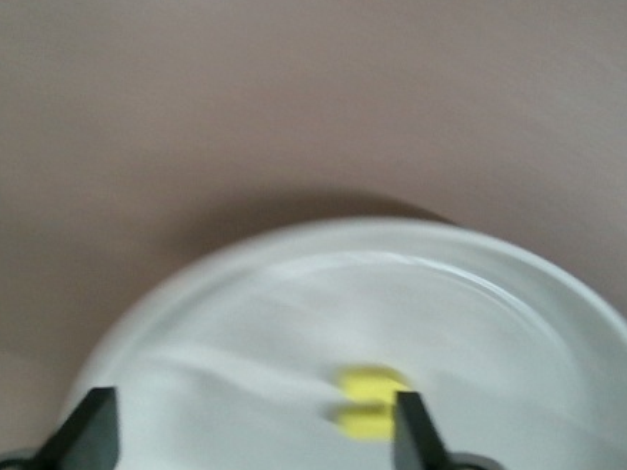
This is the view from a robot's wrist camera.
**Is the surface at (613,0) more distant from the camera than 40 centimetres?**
No

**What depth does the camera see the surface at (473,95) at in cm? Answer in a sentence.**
The picture puts the surface at (473,95) at a depth of 16.8 centimetres.

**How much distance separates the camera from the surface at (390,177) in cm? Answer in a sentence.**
The distance between the lens and the surface at (390,177) is 17.5 centimetres.

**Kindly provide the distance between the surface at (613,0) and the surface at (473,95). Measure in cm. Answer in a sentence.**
A string stretched from the surface at (613,0) to the surface at (473,95) would measure 4.8 centimetres.

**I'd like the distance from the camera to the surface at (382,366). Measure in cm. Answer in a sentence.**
The surface at (382,366) is at a depth of 18.8 centimetres.

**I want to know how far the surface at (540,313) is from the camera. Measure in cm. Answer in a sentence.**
From the viewpoint of this photo, the surface at (540,313) is 17.8 centimetres away.

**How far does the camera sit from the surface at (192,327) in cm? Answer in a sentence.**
The depth of the surface at (192,327) is 17.2 centimetres.

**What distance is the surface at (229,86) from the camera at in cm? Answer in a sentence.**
The depth of the surface at (229,86) is 16.4 centimetres.

